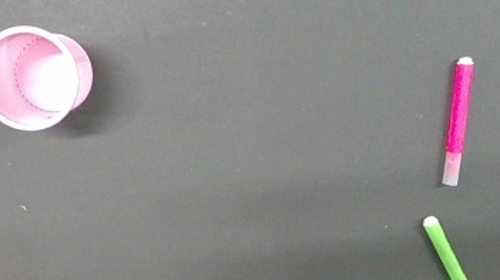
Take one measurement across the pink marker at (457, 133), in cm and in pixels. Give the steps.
Actual size ≈ 13.4 cm
Edge pixels: (451, 185), (466, 57)
Apparent size = √((466 − 451)² + (185 − 57)²) = 129 px
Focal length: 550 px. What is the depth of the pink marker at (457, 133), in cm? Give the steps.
Distance = focal length × actual size ÷ apparent size = 550 × 13.4 ÷ 129 = 57.1 cm
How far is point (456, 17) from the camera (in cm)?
55.0
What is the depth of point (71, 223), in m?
0.618
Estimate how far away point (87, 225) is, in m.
0.618
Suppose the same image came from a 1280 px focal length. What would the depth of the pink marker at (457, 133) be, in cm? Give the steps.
Distance = focal length × actual size ÷ apparent size = 1280 × 13.4 ÷ 129 = 133.0 cm
